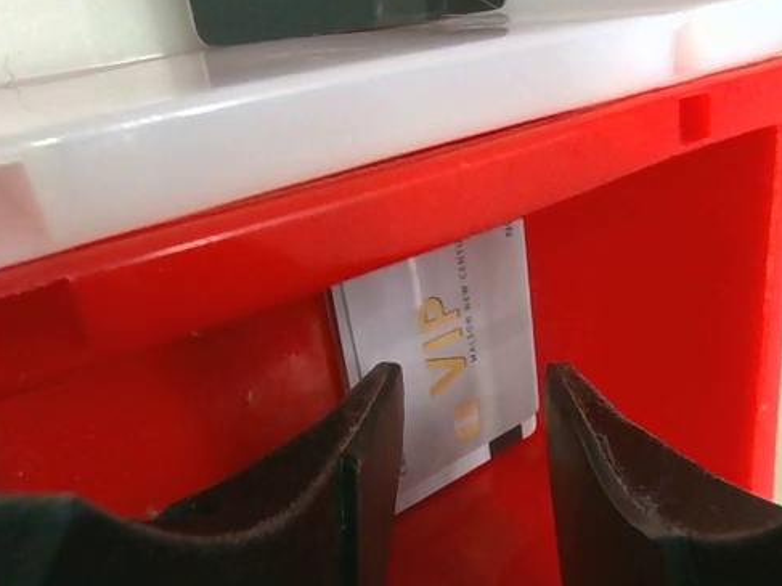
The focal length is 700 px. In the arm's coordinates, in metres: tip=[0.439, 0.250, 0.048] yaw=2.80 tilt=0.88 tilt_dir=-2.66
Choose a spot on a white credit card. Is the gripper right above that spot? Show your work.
White credit card: pixel (431, 315)
Where the gripper would land: (406, 343)
Offset right in the image ≈ 0.007 m
Offset up in the image ≈ 0.006 m
Image right, in the arm's axes = (cos(yaw), sin(yaw)) = (cos(2.80), sin(2.80)) = (-0.942, 0.335)
Image up, in the arm's axes = (-sin(yaw), cos(yaw)) = (-0.335, -0.942)
Move = offset right * image right + offset up * image up = 0.007 * (-0.942, 0.335) + 0.006 * (-0.335, -0.942) = (-0.009, -0.003) m
Target = tip + move = (0.439, 0.250) + (-0.009, -0.003) = (0.430, 0.247) m
Length of the move = sqrt((-0.009)^2 + (-0.003)^2) = 0.009 m
Lined up (within 0.02 m)? 0.009 < 0.02, so yes
